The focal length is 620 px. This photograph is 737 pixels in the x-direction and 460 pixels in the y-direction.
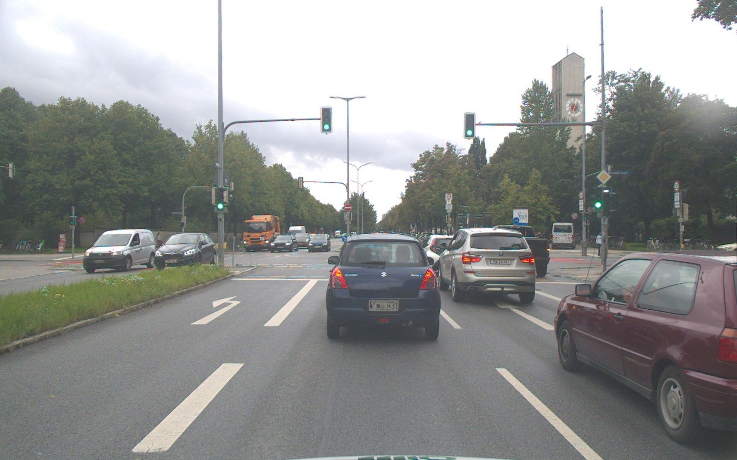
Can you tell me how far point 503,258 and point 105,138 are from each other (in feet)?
187

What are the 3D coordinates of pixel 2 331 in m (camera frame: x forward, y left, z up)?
(7.83, 4.70, -1.27)

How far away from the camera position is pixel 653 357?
16.3ft

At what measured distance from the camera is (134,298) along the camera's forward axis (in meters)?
12.3

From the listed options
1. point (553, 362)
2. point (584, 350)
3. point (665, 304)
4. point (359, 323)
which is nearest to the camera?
point (665, 304)

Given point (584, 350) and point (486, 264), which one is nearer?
point (584, 350)

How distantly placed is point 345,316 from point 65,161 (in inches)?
2320

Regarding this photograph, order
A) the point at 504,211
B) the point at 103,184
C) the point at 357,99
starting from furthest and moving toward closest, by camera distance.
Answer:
the point at 504,211
the point at 103,184
the point at 357,99

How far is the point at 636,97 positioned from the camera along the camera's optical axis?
62.4 meters

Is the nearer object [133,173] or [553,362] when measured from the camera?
[553,362]

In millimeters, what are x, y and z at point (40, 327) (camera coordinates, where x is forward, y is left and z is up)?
(8588, 4622, -1341)

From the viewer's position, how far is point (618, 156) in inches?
2477

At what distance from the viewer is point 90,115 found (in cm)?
6099

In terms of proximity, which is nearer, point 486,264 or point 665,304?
point 665,304

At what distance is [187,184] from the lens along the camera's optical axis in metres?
61.7

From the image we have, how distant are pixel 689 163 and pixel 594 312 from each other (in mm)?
52596

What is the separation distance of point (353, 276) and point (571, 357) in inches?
119

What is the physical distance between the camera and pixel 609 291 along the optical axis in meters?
6.32

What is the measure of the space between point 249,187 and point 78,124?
17.3 m

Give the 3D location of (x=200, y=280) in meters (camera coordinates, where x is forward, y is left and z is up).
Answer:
(17.22, 4.83, -1.45)

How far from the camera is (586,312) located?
260 inches

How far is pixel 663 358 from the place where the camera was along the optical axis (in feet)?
16.3

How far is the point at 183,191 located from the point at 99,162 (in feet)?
27.5
